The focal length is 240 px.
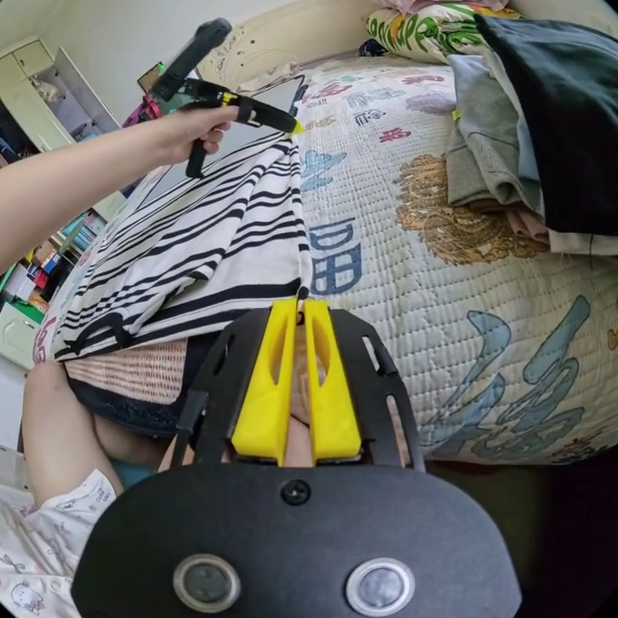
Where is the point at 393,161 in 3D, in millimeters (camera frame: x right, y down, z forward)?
(141, -237, 334)

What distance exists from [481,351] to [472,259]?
0.097 metres

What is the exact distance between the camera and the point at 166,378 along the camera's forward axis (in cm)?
28.4

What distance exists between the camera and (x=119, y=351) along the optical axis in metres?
0.327

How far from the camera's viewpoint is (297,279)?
254mm

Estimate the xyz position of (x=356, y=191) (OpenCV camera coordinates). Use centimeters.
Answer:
(7.2, -17.2, 32.7)

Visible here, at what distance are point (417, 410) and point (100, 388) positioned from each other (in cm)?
51.6

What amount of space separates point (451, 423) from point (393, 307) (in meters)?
0.125

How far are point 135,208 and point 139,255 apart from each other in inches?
22.52

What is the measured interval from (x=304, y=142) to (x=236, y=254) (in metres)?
0.379

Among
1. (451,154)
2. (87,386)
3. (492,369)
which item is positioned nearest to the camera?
(492,369)

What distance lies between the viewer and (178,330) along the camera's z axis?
0.273 metres

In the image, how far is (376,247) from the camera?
0.268 m

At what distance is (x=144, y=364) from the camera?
303mm

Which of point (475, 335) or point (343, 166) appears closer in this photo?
point (475, 335)

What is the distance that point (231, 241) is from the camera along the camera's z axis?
320mm

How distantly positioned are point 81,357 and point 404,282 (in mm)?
604

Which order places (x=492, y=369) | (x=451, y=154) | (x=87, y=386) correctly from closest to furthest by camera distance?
(x=492, y=369) < (x=451, y=154) < (x=87, y=386)

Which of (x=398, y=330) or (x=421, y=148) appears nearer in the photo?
(x=398, y=330)

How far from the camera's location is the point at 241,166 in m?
0.434

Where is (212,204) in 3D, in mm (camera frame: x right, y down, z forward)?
(-177, -193, 395)

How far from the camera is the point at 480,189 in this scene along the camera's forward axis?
0.216 meters

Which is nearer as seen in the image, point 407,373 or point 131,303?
point 407,373
